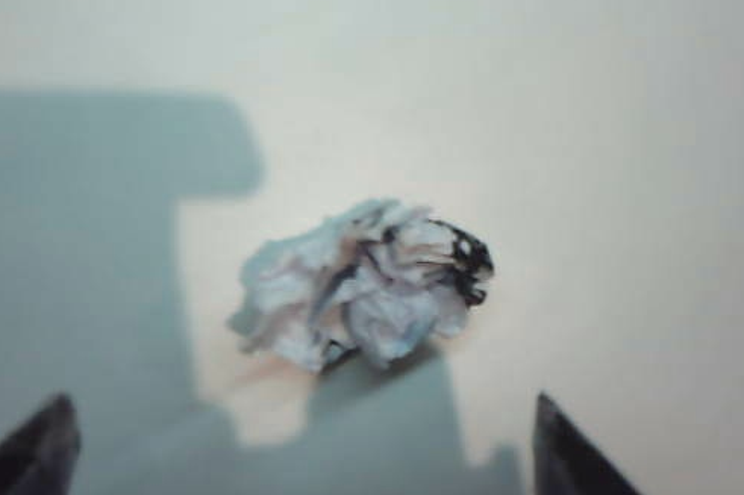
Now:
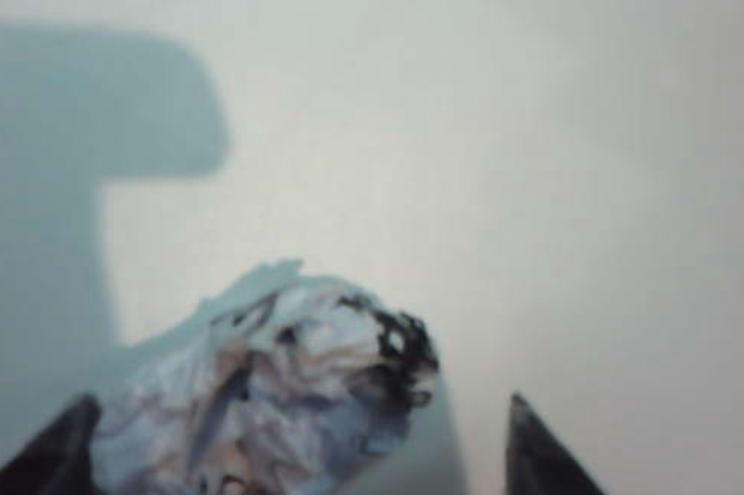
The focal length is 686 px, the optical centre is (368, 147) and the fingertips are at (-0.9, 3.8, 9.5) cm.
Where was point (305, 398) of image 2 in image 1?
[395, 284]
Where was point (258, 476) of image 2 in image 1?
[358, 331]
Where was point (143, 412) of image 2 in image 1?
[287, 271]
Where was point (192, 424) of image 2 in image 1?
[318, 288]
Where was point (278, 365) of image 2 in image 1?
[379, 258]
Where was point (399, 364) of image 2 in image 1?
[465, 267]
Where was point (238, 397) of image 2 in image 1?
[349, 277]
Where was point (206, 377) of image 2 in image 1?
[333, 252]
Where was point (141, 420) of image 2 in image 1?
[285, 276]
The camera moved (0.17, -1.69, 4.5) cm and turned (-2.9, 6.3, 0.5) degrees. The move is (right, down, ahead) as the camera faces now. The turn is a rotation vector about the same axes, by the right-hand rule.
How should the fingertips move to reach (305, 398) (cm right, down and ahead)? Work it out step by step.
In image 1: (395, 284)
Lens distortion: small
With the camera's turn undone = (395, 284) rotated by (2.9, -6.3, -0.5) degrees = (321, 248)
Shift in y = 248 − 398 = -150 px
Pixels from centre = 248 − 147 = 101 px
Depth = (focal length × move down − pixels from centre × move ahead) / shift = (686 × (-1.69) − 101 × 4.5) / (-150) = (-1159.34 − 454.5) / (-150) = -1613.84 / (-150) = 10.8 cm
Right of the camera = (x − centre x) × depth / focal length = (305 − 368) × 10.8 / 686 = -1.0 cm
Down from the camera = (y − centre y) × depth / focal length = (398 − 147) × 10.8 / 686 = 4.0 cm
Offset = (right, down, depth) − fingertips = (-1.0, 4.0, 10.8) − (-0.9, 3.8, 9.5) = (-0.1, 0.2, 1.3) cm
Would closing now pinch that exact spot? maybe
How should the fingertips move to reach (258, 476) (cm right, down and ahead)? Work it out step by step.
In image 1: (358, 331)
Lens distortion: small
With the camera's turn undone = (358, 331) rotated by (2.9, -6.3, -0.5) degrees = (284, 296)
Shift in y = 296 − 476 = -180 px
Pixels from centre = 296 − 147 = 149 px
Depth = (focal length × move down − pixels from centre × move ahead) / shift = (686 × (-1.69) − 149 × 4.5) / (-180) = (-1159.34 − 670.5) / (-180) = -1829.84 / (-180) = 10.2 cm
Right of the camera = (x − centre x) × depth / focal length = (258 − 368) × 10.2 / 686 = -1.6 cm
Down from the camera = (y − centre y) × depth / focal length = (476 − 147) × 10.2 / 686 = 4.9 cm
Offset = (right, down, depth) − fingertips = (-1.6, 4.9, 10.2) − (-0.9, 3.8, 9.5) = (-0.7, 1.1, 0.7) cm
Would closing now pinch that exact spot? maybe
